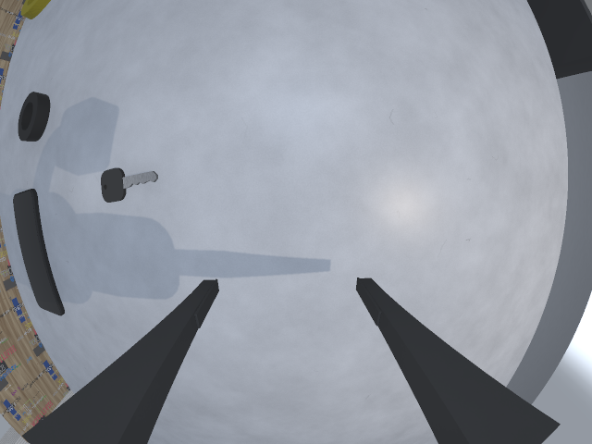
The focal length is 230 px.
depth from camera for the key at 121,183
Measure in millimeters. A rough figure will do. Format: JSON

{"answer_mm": 140}

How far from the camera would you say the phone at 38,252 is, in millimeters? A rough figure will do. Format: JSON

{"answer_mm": 145}

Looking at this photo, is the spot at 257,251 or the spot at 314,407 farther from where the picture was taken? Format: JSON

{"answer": "spot at 314,407"}

